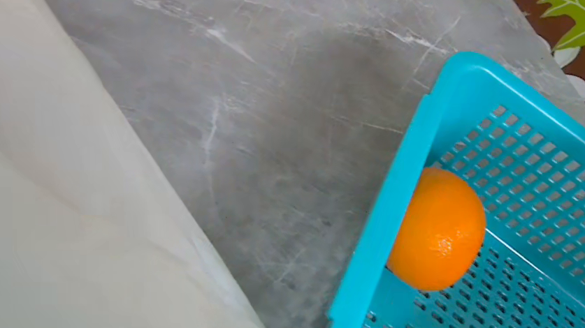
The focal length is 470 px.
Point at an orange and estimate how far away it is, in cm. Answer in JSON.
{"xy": [440, 234], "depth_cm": 29.5}
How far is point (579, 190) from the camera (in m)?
0.337
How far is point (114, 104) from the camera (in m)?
0.321
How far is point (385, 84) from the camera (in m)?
0.419
